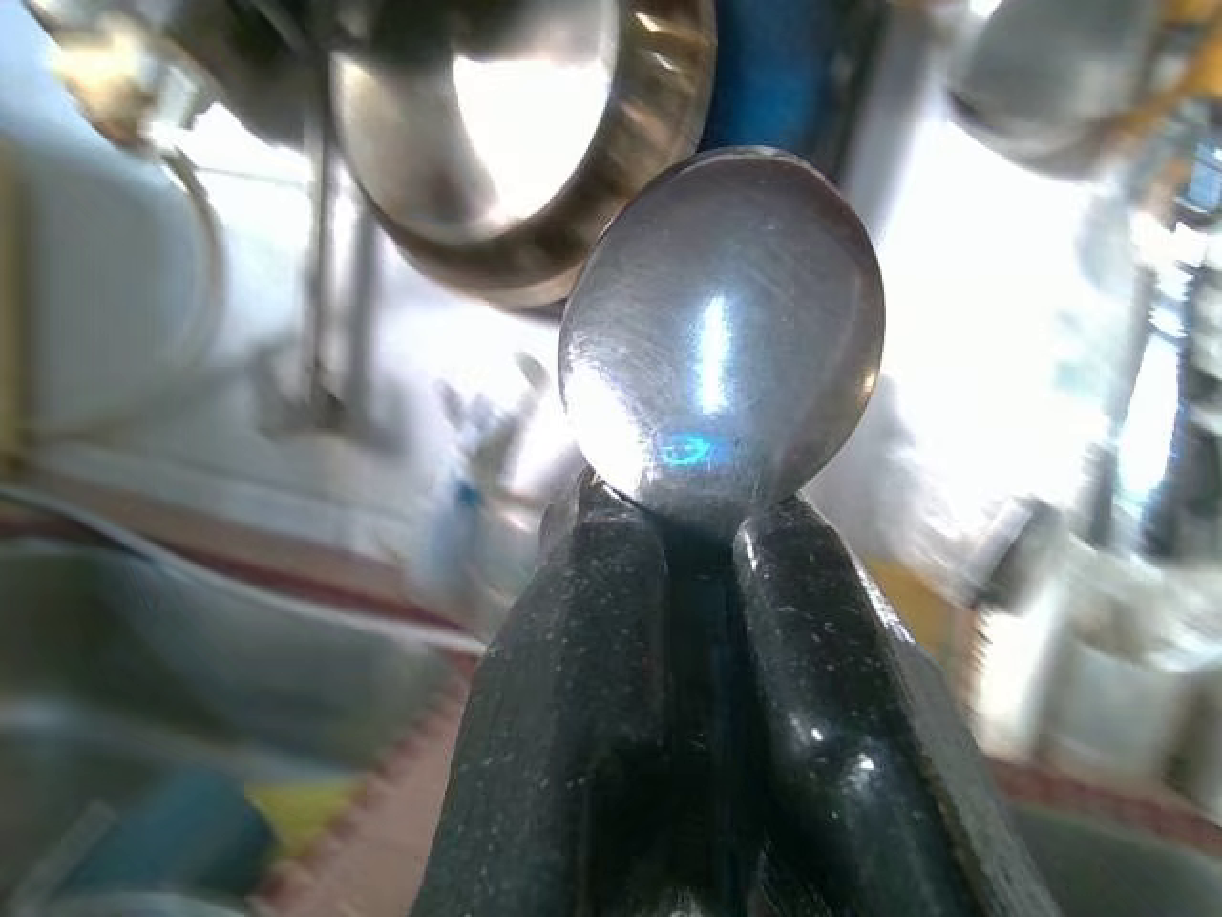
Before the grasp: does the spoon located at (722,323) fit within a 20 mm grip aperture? nope
